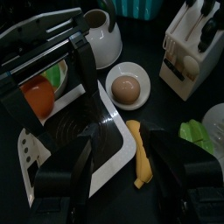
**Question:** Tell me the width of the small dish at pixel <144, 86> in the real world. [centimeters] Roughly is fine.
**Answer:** About 9 cm, judging by the image.

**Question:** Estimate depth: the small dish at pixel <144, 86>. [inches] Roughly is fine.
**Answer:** Approximately 11 in.

